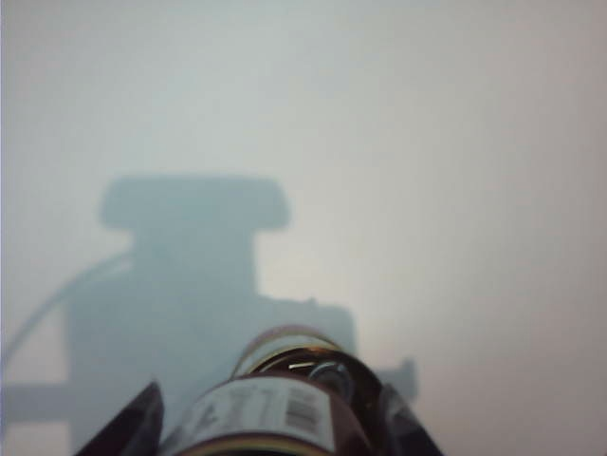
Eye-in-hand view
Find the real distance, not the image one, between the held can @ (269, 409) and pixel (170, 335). ~124 millimetres
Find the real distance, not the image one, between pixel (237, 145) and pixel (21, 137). ~98 millimetres
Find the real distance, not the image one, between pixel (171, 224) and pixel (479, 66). ~180 millimetres
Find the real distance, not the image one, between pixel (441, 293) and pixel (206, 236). ~117 millimetres
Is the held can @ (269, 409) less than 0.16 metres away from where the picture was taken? yes
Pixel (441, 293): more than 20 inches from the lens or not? no
